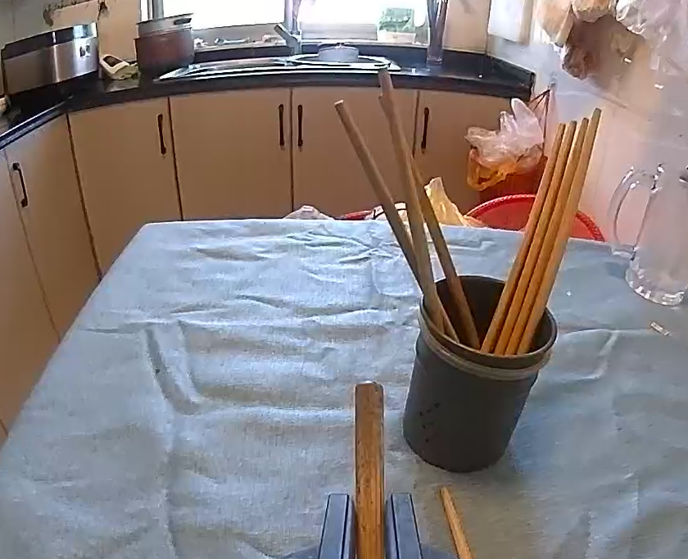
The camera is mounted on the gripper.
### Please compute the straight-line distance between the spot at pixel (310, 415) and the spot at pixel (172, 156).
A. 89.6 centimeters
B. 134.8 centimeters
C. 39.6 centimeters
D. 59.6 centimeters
B

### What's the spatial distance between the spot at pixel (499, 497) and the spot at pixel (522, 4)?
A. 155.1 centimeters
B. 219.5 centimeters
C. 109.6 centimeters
A

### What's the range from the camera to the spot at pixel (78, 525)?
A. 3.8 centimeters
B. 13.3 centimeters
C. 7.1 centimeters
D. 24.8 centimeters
D

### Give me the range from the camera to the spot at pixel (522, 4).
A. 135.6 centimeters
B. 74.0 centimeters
A

